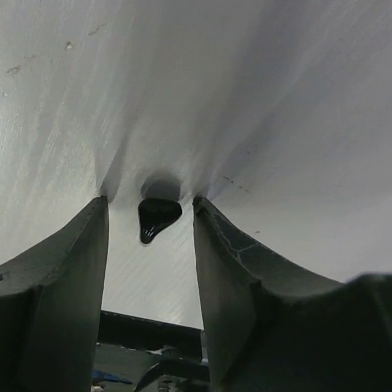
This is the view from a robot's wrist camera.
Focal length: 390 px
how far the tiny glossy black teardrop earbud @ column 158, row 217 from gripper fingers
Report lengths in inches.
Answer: 0.3 in.
